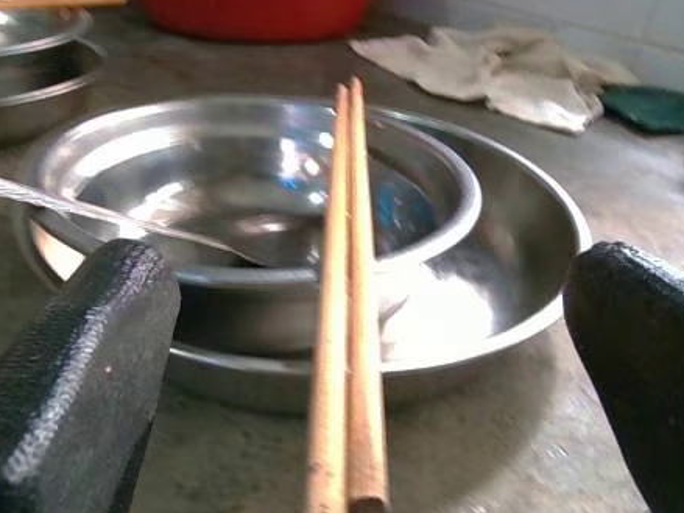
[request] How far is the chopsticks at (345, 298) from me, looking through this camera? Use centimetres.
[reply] Roughly 13.5 cm.
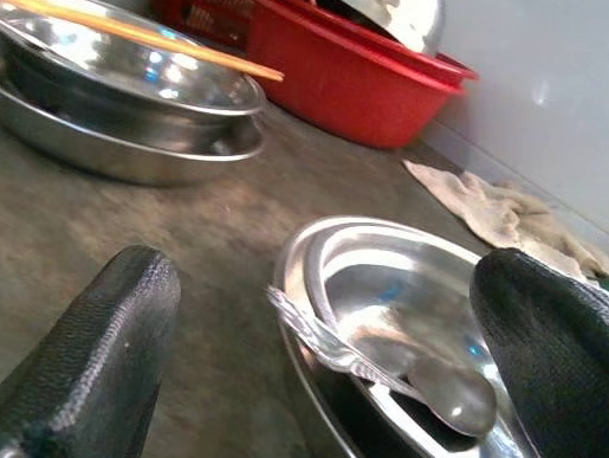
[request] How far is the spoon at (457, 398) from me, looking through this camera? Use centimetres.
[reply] Roughly 18.5 cm.
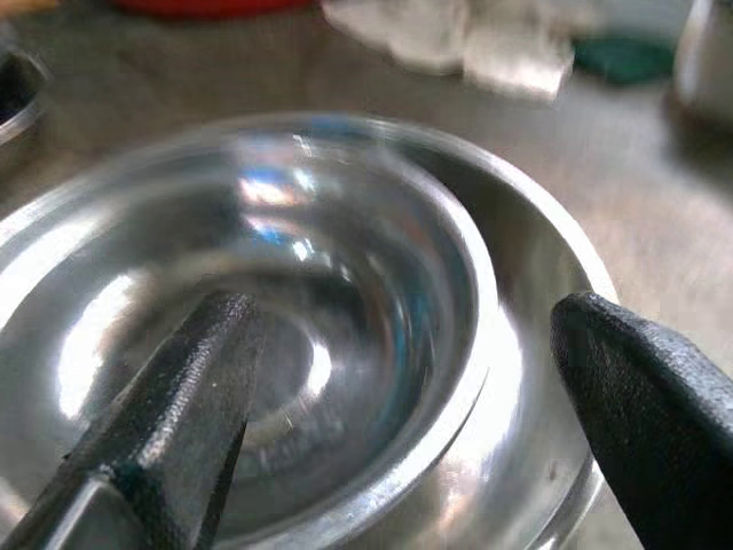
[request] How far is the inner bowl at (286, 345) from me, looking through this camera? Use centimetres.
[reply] Roughly 15.7 cm.
